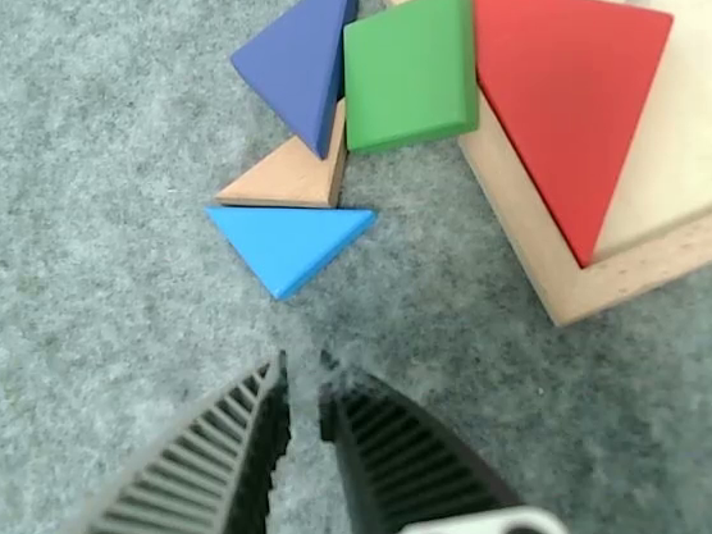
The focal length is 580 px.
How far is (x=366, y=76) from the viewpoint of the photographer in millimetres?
160

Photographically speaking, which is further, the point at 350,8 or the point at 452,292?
the point at 350,8

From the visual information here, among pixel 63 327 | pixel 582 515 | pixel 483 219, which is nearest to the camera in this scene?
pixel 582 515

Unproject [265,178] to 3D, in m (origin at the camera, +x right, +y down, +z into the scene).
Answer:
(-0.026, -0.025, 0.165)

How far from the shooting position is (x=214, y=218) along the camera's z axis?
16.4cm

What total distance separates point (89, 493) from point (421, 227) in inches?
4.72

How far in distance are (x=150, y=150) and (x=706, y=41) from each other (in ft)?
0.529

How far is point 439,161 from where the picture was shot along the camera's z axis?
16.2 centimetres

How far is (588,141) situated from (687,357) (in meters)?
0.056

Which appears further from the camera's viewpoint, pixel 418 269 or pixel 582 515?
pixel 418 269

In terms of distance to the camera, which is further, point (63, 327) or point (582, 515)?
point (63, 327)

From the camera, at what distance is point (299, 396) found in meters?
0.155

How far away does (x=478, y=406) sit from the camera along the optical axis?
14.4 cm

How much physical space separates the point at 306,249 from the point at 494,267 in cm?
5.0

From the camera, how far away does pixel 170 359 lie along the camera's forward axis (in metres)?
0.166

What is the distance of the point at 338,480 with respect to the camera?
5.76 inches

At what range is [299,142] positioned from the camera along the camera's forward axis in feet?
0.543

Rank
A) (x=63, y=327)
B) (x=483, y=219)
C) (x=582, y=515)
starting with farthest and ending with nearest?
(x=63, y=327), (x=483, y=219), (x=582, y=515)

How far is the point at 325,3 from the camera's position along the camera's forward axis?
0.172m

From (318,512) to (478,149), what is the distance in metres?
0.103

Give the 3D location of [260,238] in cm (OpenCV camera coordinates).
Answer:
(-2.6, -0.8, 15.9)

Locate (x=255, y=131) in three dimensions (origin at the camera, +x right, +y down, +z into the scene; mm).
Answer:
(-31, -42, 179)

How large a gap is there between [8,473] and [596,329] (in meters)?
0.170
